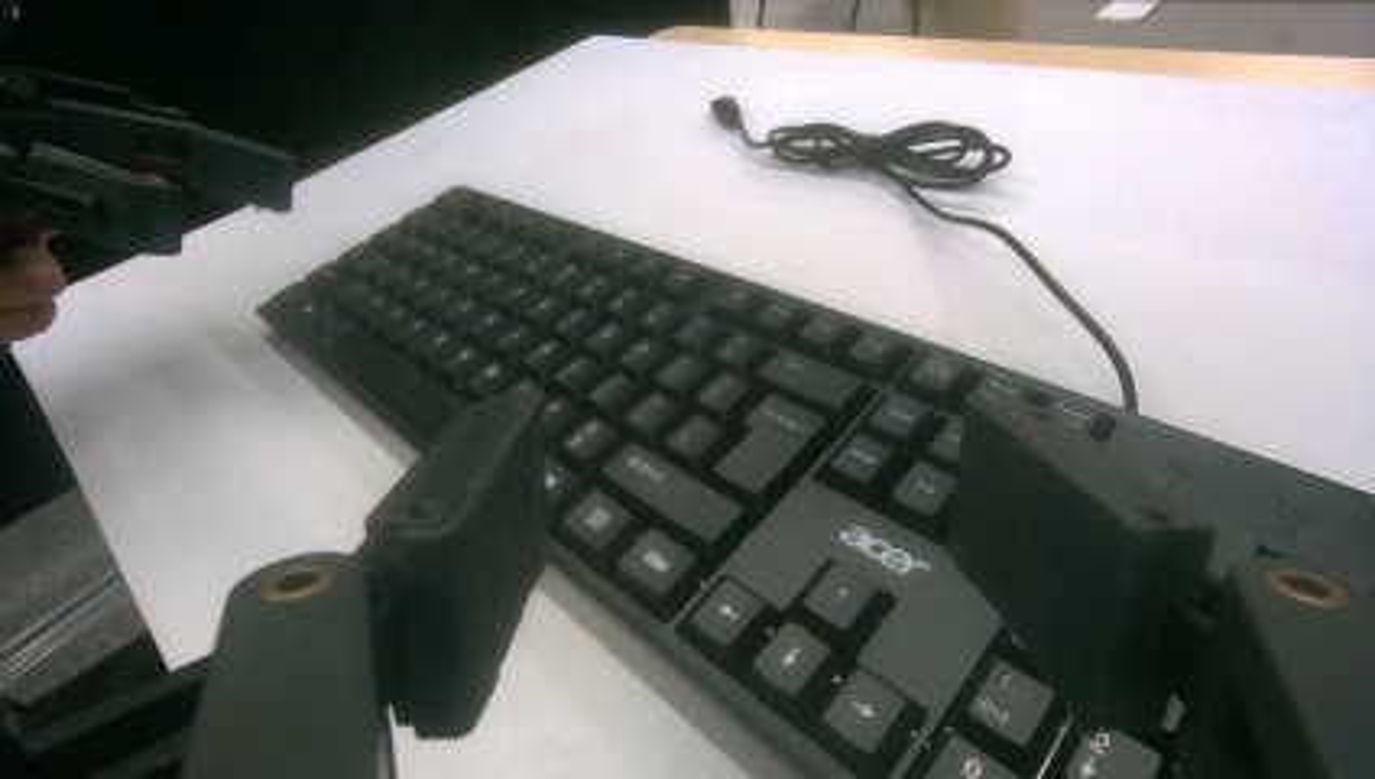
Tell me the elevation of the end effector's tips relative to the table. 91 mm
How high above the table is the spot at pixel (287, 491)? 0 mm
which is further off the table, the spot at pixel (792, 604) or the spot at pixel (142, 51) the spot at pixel (142, 51)
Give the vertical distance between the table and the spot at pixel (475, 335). 20 mm
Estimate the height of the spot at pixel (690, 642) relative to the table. 15 mm
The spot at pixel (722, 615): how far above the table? 19 mm
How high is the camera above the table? 171 mm
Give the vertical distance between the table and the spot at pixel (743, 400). 21 mm
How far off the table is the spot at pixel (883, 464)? 21 mm
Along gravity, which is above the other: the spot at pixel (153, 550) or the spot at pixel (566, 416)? the spot at pixel (566, 416)
